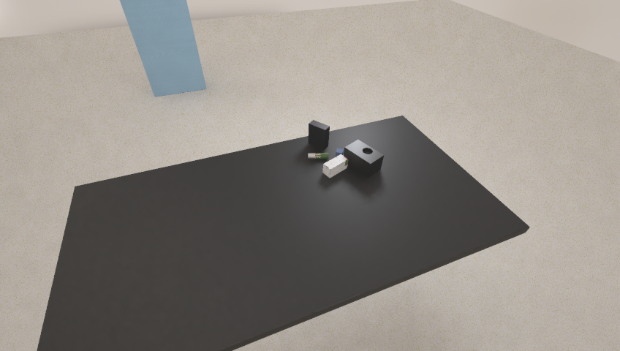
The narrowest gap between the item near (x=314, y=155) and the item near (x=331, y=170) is 1.4 inches.
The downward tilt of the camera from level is 43°.
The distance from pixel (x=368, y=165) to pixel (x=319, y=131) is 8.4 inches.
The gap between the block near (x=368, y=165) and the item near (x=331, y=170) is 0.4 inches.
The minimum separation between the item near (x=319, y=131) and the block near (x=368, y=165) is 3.4 inches.
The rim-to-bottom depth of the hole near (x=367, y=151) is 0.5 inches.
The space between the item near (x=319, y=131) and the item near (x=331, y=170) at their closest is 3.3 inches.
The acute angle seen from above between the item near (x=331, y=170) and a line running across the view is 40°.
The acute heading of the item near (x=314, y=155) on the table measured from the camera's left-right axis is 4°.
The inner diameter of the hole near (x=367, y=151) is 1.3 inches.
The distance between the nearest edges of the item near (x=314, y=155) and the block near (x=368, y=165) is 1.9 inches.
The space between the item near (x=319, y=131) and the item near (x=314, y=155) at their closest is 1.3 inches.
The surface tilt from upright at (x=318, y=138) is 0°.
